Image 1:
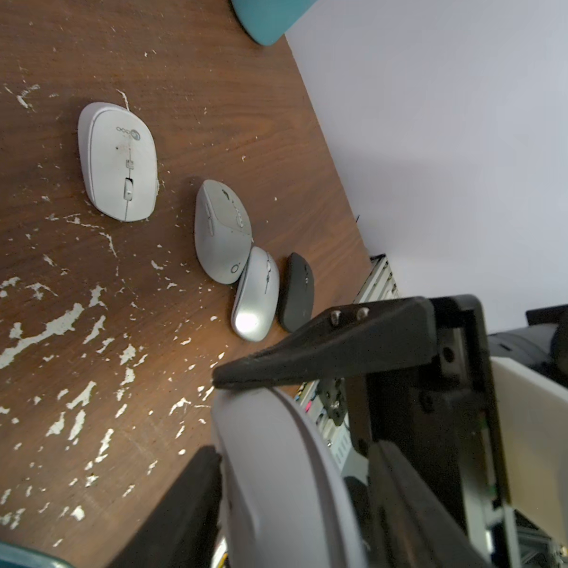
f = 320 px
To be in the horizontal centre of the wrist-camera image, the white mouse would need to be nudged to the right.
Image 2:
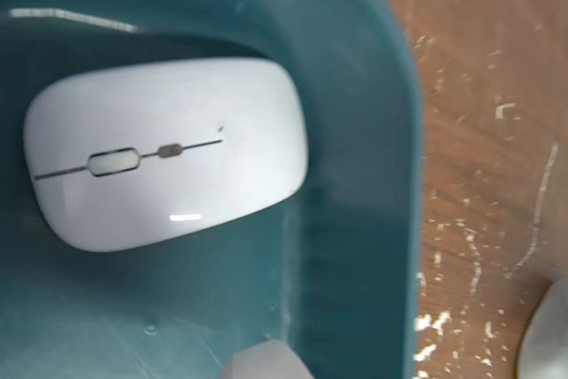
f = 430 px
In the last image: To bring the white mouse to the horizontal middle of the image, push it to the right.
